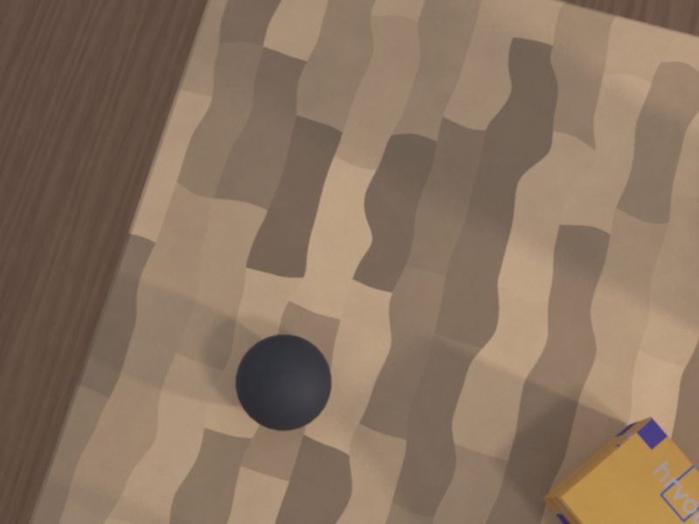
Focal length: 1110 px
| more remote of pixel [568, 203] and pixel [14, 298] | pixel [14, 298] |
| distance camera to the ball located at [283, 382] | 440mm |
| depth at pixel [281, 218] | 497mm |
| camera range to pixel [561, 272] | 490mm |
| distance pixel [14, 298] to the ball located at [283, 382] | 898mm |
